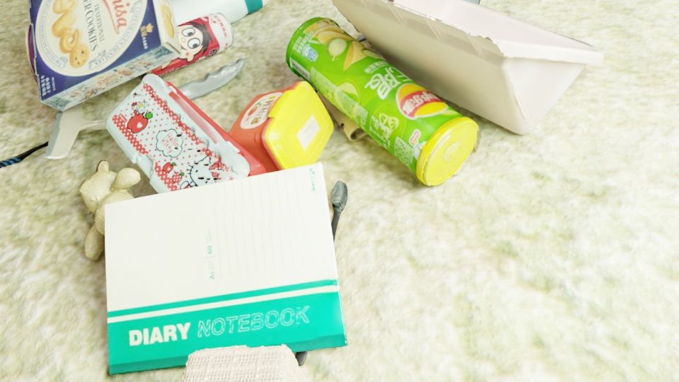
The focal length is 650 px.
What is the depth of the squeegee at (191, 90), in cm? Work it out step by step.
Edge pixels: (46, 147), (244, 59)
Real size across the line of sight ~ 27.0 cm
Apparent size = sqrt((244 - 46)**2 + (147 - 59)**2) = 217 px
Distance from the camera = focal length * real size / apparent size = 650 * 27.0 / 217 = 80.9 cm
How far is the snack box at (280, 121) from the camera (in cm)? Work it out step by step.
Edge pixels: (318, 94), (255, 158)
Real size across the line of sight ~ 9.2 cm
Apparent size = sqrt((318 - 255)**2 + (158 - 94)**2) = 90 px
Distance from the camera = focal length * real size / apparent size = 650 * 9.2 / 90 = 66.4 cm
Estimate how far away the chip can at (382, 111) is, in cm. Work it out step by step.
Edge pixels: (290, 39), (464, 163)
Real size across the line of sight ~ 21.1 cm
Apparent size = sqrt((464 - 290)**2 + (163 - 39)**2) = 214 px
Distance from the camera = focal length * real size / apparent size = 650 * 21.1 / 214 = 64.1 cm
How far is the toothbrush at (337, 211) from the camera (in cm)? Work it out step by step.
Edge pixels: (344, 182), (298, 365)
Real size across the line of sight ~ 16.5 cm
Apparent size = sqrt((344 - 298)**2 + (365 - 182)**2) = 189 px
Distance from the camera = focal length * real size / apparent size = 650 * 16.5 / 189 = 56.7 cm
